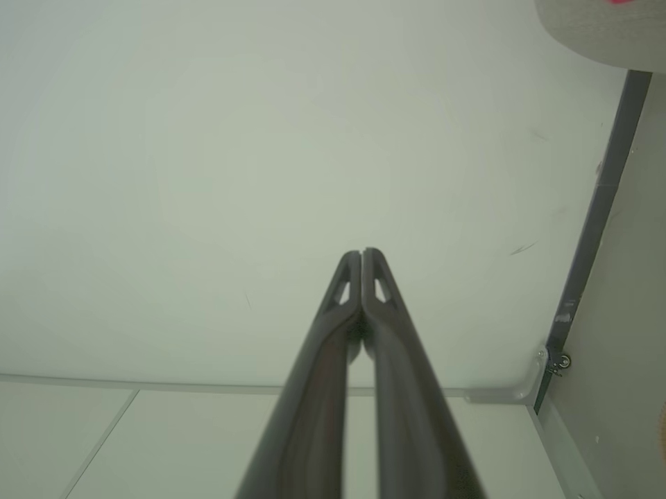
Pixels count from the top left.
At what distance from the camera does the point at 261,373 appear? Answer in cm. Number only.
104
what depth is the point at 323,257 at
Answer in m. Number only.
0.83
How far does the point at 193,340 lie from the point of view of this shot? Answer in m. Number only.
0.98
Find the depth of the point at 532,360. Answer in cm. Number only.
95
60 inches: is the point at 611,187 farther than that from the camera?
No
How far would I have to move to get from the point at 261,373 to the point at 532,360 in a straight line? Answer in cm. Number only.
79
